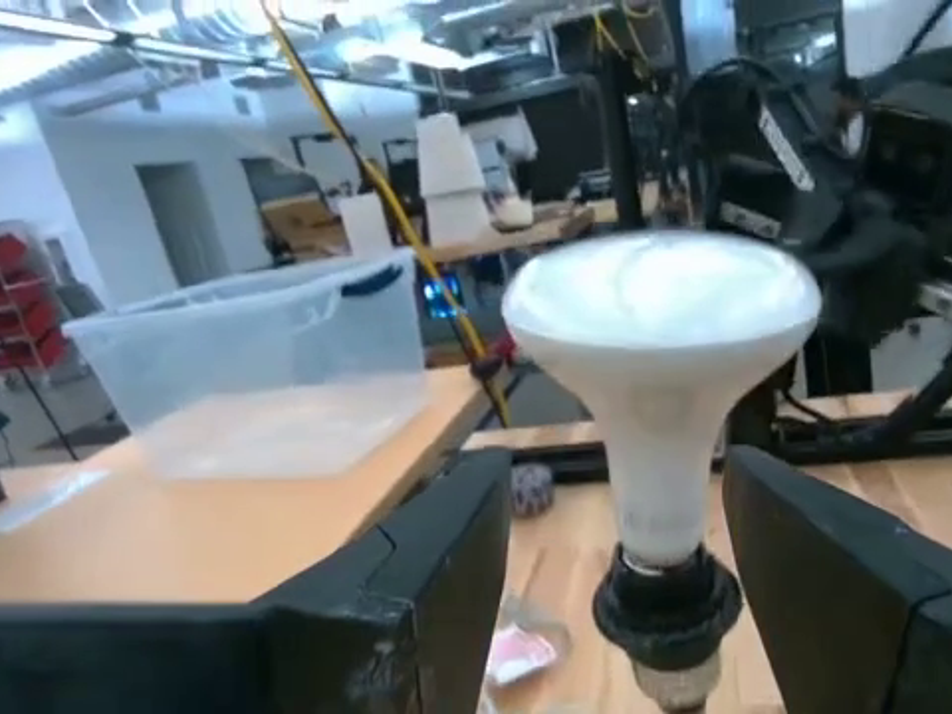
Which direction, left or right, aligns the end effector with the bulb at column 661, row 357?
right

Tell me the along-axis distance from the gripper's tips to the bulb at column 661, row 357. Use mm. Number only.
60

